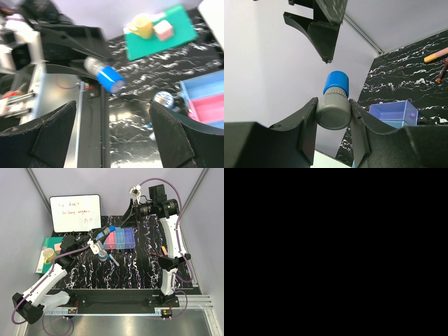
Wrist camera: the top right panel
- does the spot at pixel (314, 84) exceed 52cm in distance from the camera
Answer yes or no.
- yes
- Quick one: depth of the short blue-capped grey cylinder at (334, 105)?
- The depth is 11.2cm.
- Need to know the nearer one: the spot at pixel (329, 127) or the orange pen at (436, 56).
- The nearer one is the spot at pixel (329, 127).
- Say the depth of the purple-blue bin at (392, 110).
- Around 56.2cm.
